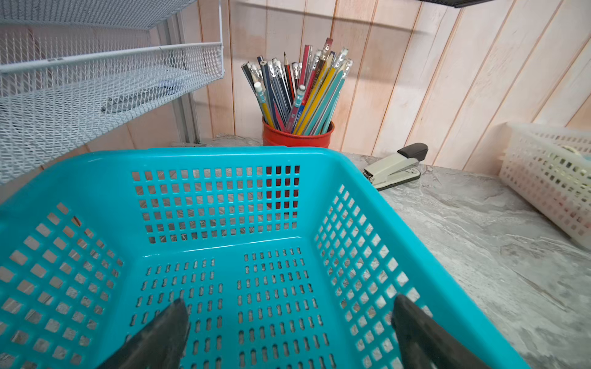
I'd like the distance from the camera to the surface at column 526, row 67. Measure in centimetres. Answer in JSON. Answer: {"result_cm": 37.1}
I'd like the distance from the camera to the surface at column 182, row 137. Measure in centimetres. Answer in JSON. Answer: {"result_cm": 46.7}
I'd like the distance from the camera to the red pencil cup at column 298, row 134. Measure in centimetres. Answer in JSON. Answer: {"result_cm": 25.8}
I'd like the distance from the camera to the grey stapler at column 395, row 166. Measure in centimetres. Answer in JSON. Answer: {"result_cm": 36.4}
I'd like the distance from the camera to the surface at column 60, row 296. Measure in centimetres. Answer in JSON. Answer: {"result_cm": 14.1}
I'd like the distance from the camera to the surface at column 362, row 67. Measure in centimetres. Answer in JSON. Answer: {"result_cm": 39.8}
